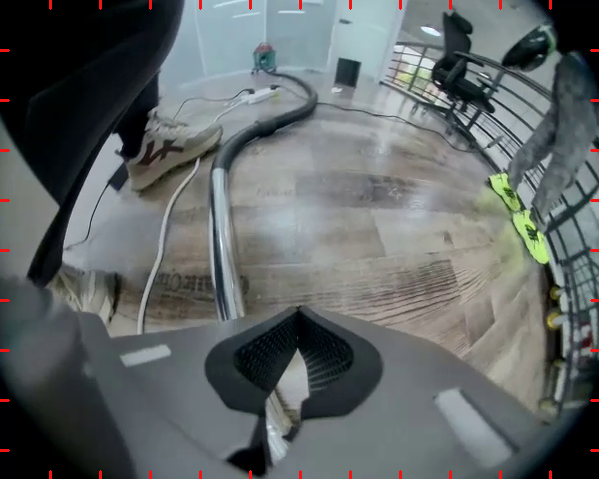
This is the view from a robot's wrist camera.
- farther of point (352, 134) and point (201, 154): Point (352, 134)
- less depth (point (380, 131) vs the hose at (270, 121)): The hose at (270, 121)
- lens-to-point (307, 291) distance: 7 in
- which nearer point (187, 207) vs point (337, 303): Point (337, 303)
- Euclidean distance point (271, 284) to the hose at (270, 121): 16 in
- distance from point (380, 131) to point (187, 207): 25 in
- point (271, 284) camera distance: 7 in
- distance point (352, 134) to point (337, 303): 18 in
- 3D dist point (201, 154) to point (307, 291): 15 in
